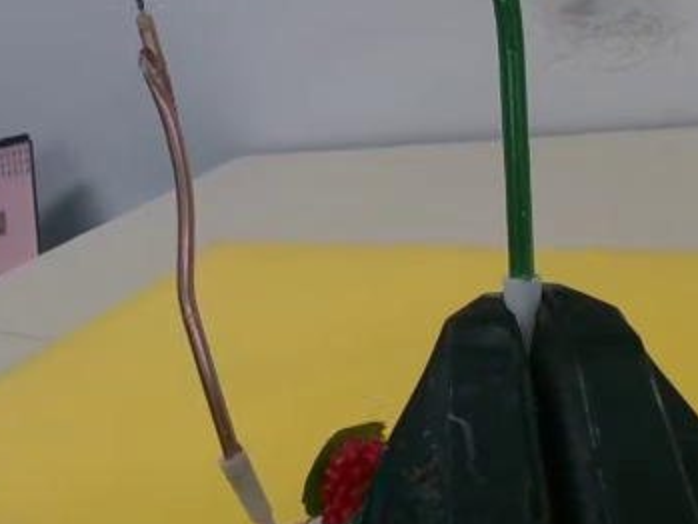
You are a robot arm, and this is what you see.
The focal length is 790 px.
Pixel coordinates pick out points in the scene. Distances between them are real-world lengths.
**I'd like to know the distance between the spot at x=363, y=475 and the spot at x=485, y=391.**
I'd say 7.6 cm.

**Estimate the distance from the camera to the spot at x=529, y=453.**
The spot at x=529, y=453 sits about 6.4 cm away.

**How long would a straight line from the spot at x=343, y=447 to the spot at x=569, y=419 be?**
Around 8.7 cm.

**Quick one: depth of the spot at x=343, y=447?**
About 15.1 cm from the camera.

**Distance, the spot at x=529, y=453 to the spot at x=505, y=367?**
The distance is about 1.1 cm.

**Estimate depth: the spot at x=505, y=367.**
Maybe 7.4 cm.

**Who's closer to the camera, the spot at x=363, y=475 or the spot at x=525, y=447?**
The spot at x=525, y=447 is the nearer one.

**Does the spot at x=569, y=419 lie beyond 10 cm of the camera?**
No.

